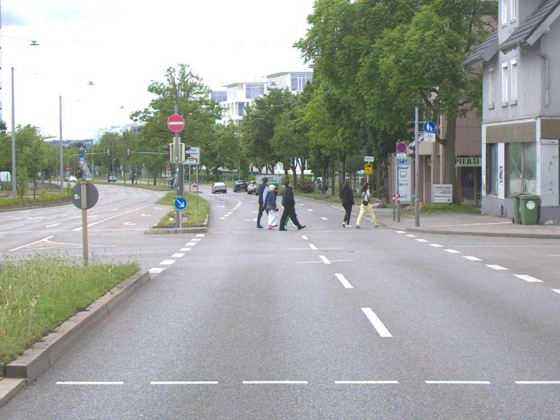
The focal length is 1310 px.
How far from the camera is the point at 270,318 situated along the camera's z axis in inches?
580

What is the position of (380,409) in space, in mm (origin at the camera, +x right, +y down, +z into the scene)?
(695, 1369, 9055)

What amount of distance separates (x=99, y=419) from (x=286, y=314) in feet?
22.5

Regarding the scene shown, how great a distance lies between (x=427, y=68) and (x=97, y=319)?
4654 cm

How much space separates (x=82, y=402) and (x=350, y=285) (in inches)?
416

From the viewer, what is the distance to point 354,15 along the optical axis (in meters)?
62.4

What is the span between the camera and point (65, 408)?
8.96 meters

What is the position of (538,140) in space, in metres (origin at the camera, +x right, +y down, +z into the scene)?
(9.09, -2.41, 45.89)

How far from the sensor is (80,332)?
1215 cm

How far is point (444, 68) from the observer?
191 ft

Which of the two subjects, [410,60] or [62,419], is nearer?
[62,419]

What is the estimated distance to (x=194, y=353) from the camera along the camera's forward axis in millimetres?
11798

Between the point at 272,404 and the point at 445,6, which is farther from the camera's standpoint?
the point at 445,6

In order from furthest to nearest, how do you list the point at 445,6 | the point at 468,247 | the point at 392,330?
the point at 445,6
the point at 468,247
the point at 392,330

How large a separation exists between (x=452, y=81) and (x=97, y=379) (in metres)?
54.2

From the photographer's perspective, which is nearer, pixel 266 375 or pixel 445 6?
pixel 266 375

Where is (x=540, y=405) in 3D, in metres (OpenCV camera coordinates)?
(1.85, 1.38, 9.26)

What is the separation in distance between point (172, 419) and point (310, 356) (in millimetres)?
3161

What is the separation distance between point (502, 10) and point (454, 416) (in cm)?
5339

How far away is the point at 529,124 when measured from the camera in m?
47.3

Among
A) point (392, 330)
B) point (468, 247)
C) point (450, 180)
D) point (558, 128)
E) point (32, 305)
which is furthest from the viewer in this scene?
point (450, 180)

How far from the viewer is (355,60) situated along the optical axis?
61.3 m

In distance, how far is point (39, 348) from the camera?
35.6ft
